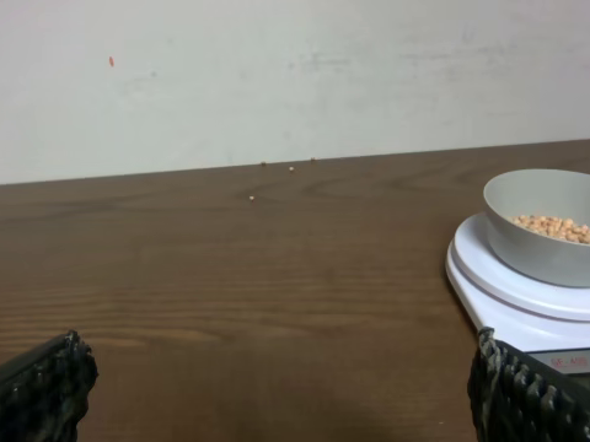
Along the viewing direction, how far away is the spot at column 363, row 352, in cm?
=> 29.8 centimetres.
Can you tell how far the spot at column 154, row 97 is from the camera, in cm?
=> 55.4 centimetres.
I want to know how far the spot at column 376, row 194 is from the camera. Answer in cm.
=> 51.2 centimetres.
I'd like the distance from the camera to the spot at column 376, row 34. Answer in cm.
=> 53.2 centimetres.
